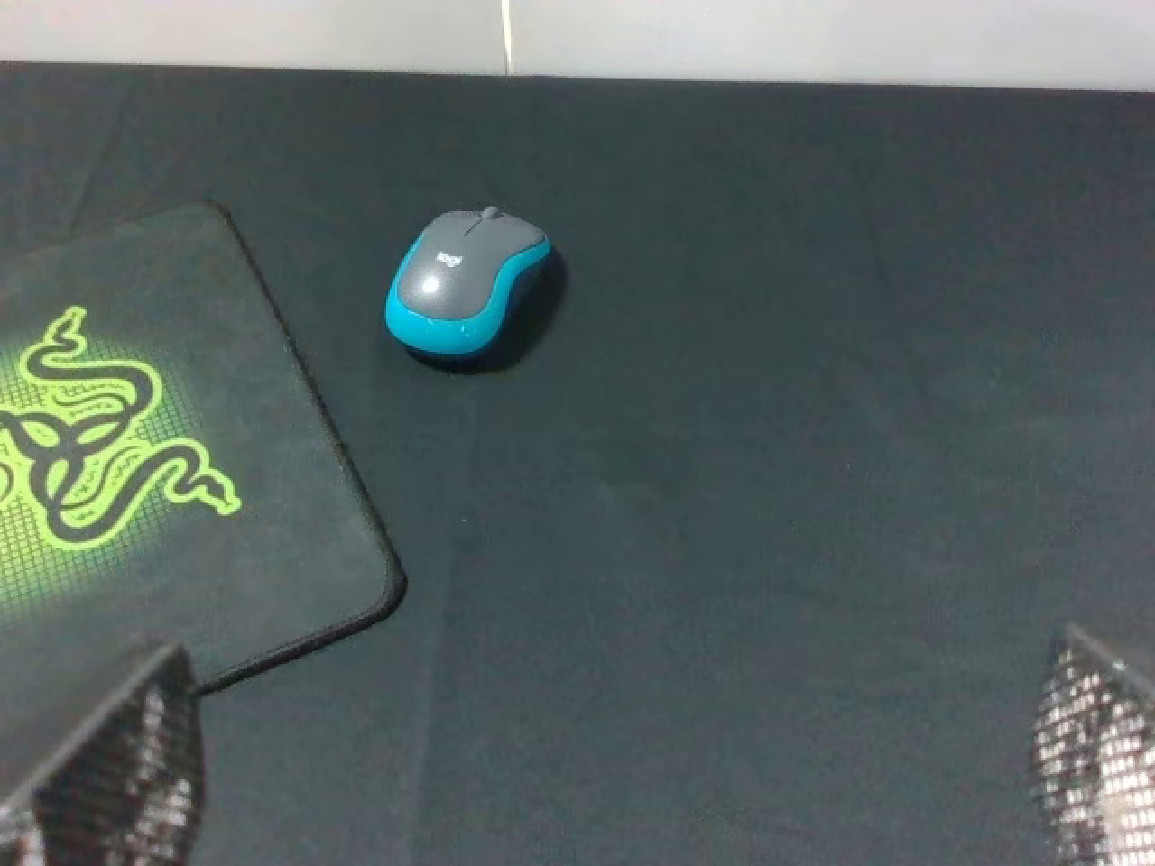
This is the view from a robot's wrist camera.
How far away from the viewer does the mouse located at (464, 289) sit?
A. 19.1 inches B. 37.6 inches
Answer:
A
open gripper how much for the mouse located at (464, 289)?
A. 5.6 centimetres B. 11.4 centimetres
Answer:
A
